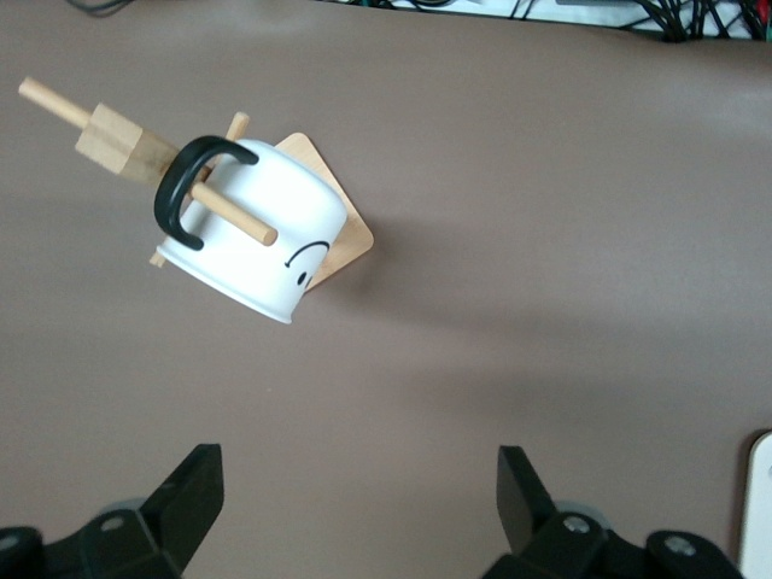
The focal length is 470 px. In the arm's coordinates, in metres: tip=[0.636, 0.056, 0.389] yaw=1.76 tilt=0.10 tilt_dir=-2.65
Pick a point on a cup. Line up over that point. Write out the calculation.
Cup: at (269, 278)
Where the gripper would land: (392, 349)
Error right in the picture ≈ -0.062 m
Error up in the picture ≈ 0.074 m
Picture right, in the arm's axes = (cos(yaw), sin(yaw)) = (cos(1.76), sin(1.76)) = (-0.188, 0.982)
Picture up, in the arm's axes = (-sin(yaw), cos(yaw)) = (-0.982, -0.188)
Move = error right × picture right + error up × picture up = -0.062 × (-0.188, 0.982) + 0.074 × (-0.982, -0.188) = (-0.061, -0.075) m
New position = tip + move = (0.636, 0.056) + (-0.061, -0.075) = (0.575, -0.019) m
Distance to move = √((-0.061)² + (-0.075)²) = 0.097 m
Lined up before moving (within 0.02 m)? 0.097 ≥ 0.02, so no
